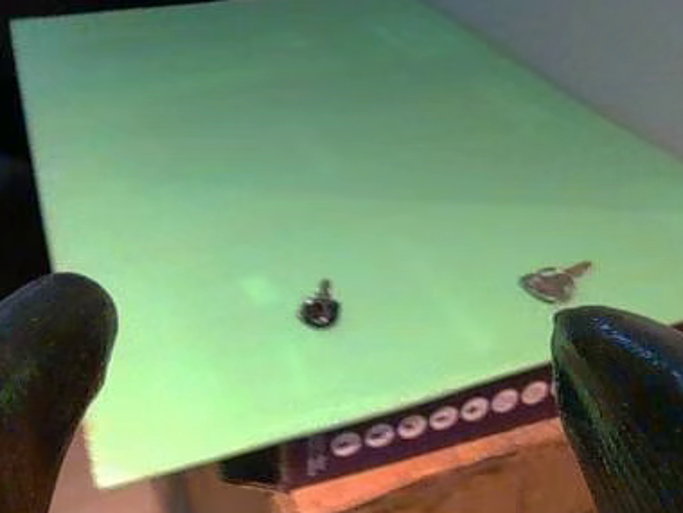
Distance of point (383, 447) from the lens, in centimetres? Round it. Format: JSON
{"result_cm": 38}
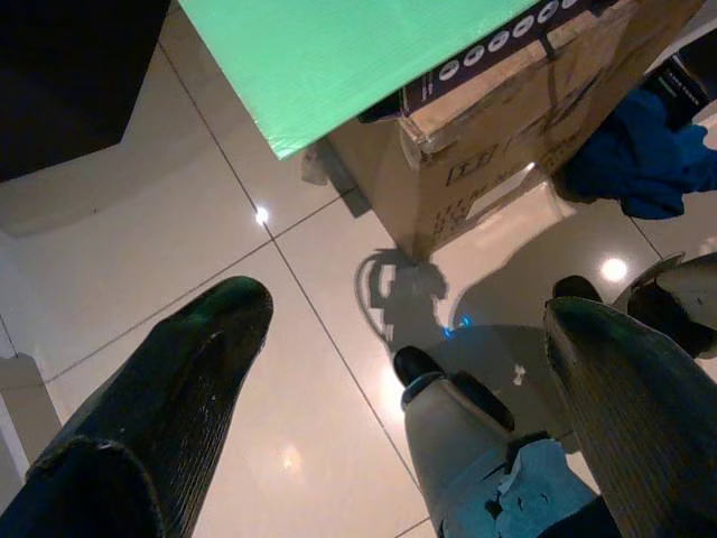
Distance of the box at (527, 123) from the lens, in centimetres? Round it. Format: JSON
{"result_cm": 41}
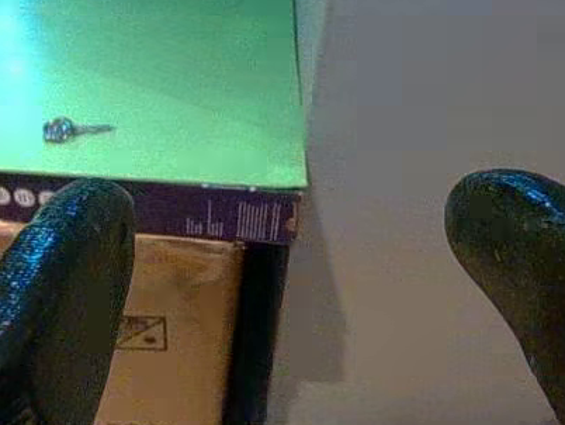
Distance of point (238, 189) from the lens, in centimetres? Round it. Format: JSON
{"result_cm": 39}
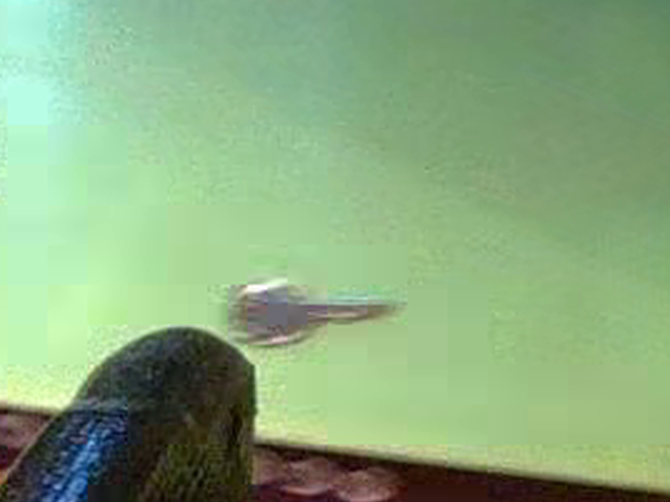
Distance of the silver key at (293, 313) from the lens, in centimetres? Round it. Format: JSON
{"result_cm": 33}
